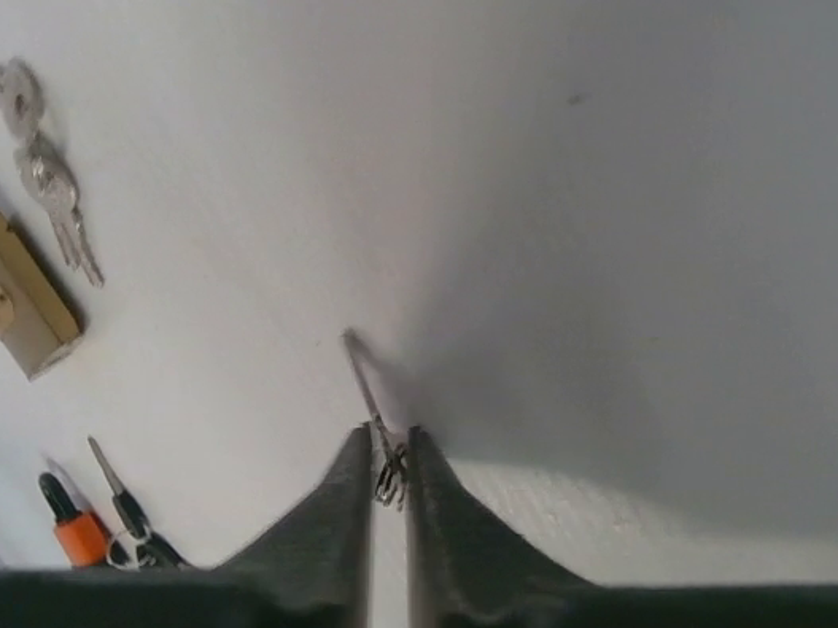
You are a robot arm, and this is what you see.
**Question:** How much more forward travel do the fingers need to be level with the padlock located at (26, 315) in centimeters?
**Answer:** 8.0 centimetres.

**Question:** What side-to-side motion aligns the claw with the padlock located at (26, 315) in centimeters?
**Answer:** About 12.7 centimetres left, I think.

